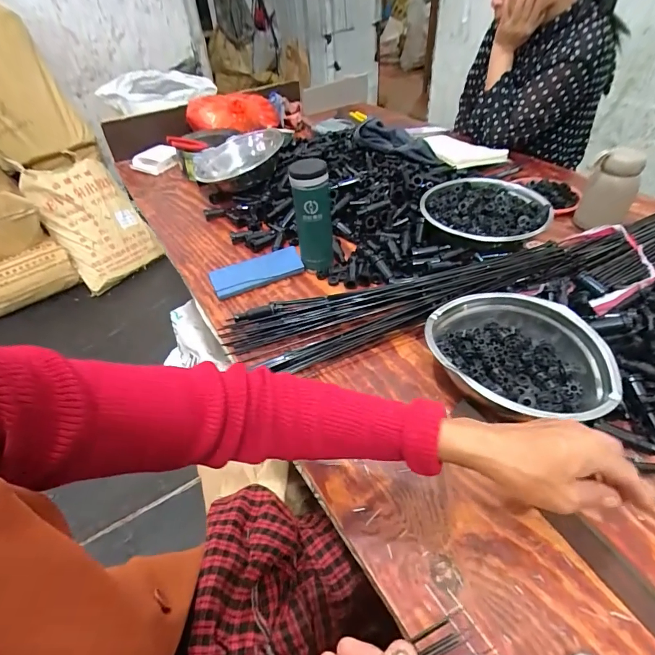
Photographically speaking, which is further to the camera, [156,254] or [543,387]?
[156,254]

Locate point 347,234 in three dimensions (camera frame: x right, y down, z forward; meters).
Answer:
(0.041, -0.190, 0.799)

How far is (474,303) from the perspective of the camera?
21.60 inches

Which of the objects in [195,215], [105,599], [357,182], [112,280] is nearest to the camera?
[105,599]

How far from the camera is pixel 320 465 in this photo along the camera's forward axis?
0.448 m

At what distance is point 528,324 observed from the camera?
0.552m

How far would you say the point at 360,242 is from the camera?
2.542 ft

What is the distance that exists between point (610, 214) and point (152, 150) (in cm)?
122.1

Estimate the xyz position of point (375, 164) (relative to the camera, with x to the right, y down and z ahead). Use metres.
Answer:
(0.110, -0.374, 0.897)

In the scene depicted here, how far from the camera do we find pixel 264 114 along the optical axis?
140.4 centimetres

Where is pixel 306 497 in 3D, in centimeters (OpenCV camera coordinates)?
(-4.4, 34.8, 80.3)

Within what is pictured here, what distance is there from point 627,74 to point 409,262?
4.876ft

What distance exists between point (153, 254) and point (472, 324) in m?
2.329

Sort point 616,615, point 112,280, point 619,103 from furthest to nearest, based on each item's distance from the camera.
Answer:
point 112,280
point 619,103
point 616,615

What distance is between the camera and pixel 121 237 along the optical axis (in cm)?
235.7

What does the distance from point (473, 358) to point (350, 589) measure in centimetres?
36.0

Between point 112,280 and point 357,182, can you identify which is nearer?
point 357,182

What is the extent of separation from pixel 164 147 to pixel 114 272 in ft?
4.467

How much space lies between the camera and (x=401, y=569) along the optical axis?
369 millimetres

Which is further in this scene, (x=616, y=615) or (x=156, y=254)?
(x=156, y=254)

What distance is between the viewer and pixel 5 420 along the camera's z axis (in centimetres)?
20.5

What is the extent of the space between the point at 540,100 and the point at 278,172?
25.50 inches

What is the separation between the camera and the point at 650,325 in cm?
51.5
